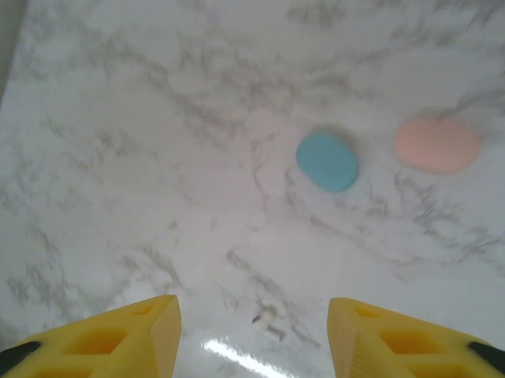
Quick one: is the teal pebble-shaped case under 0.9 inches wide? no
Report the point-to-point distance between the tiny white earbud seen at column 268, row 321 and the marble table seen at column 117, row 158. 11 inches or so.
Give the depth of the teal pebble-shaped case relative to the camera. 11 inches or so.
depth of the marble table Roughly 17 inches from the viewpoint.
